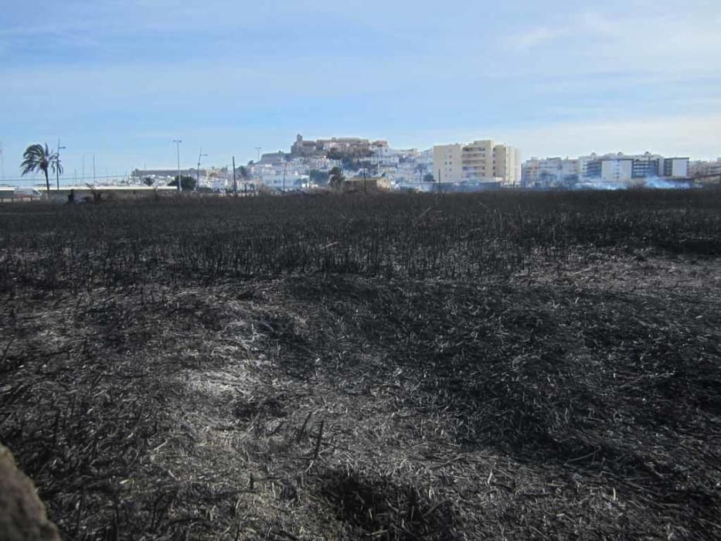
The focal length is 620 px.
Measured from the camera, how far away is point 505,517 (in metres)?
3.56

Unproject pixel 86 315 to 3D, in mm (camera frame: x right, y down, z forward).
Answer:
(-2804, 463, 6379)

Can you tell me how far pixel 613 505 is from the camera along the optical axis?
371cm

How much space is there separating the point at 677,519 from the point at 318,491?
82.2 inches

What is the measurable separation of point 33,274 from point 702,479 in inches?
340

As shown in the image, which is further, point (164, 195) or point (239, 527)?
point (164, 195)

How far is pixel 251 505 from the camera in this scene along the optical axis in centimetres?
339

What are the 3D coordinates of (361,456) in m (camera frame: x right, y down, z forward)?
(0.01, 1.22, 4.10)

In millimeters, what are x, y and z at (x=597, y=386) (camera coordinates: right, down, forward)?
(2000, 974, 5246)

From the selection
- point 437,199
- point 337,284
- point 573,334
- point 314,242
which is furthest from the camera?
point 437,199

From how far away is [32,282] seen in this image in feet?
27.5

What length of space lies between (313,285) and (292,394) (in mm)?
2868

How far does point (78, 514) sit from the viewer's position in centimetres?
304

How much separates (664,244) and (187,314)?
10572mm

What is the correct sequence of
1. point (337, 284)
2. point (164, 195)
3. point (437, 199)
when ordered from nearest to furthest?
point (337, 284), point (437, 199), point (164, 195)

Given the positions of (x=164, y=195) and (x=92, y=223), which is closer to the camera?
(x=92, y=223)

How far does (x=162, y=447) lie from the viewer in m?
3.84

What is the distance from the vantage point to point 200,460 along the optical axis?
3.80 m

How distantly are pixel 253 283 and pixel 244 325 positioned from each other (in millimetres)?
2192

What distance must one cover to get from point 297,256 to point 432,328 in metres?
4.11

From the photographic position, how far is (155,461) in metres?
3.67

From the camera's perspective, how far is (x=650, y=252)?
12.3 metres

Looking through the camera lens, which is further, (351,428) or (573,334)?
(573,334)
